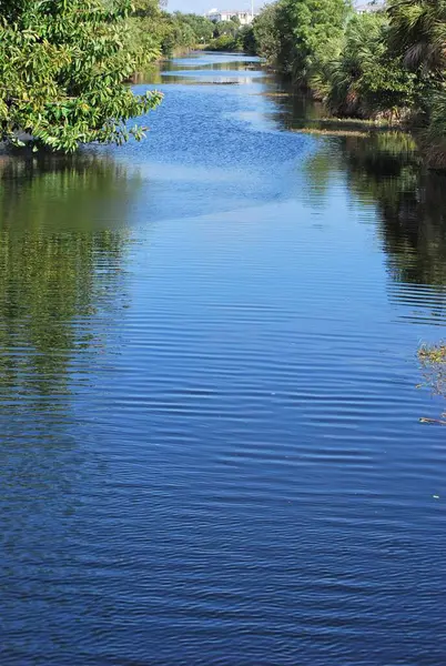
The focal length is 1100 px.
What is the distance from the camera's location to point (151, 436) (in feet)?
32.2

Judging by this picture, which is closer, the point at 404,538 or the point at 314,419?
the point at 404,538

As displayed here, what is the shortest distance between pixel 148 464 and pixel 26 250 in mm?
10674

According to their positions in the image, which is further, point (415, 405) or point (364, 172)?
point (364, 172)

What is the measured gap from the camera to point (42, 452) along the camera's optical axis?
945 centimetres

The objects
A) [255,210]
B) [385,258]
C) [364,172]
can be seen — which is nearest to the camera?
[385,258]

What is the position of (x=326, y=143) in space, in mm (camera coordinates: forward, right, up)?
(40969, 3860, 7039)

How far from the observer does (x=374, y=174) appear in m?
32.0

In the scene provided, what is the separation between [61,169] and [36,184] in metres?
3.95

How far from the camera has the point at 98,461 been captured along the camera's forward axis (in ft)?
30.3

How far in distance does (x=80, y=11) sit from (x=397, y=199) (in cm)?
1428

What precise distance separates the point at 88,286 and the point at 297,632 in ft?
34.1

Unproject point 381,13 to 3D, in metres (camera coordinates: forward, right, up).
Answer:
(59.97, 8.61, 17.37)

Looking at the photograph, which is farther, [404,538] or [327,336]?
[327,336]

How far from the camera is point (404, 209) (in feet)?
84.2

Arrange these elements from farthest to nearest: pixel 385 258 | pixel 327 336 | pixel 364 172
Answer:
pixel 364 172 > pixel 385 258 > pixel 327 336

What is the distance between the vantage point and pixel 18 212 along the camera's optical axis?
23.5 m

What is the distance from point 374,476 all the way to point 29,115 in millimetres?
6956

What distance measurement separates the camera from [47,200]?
2523 cm

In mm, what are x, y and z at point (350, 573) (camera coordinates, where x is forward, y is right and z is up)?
(7305, 843, -1594)

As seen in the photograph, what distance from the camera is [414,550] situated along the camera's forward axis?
764cm

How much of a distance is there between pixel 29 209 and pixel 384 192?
957cm

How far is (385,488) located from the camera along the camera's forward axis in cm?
875
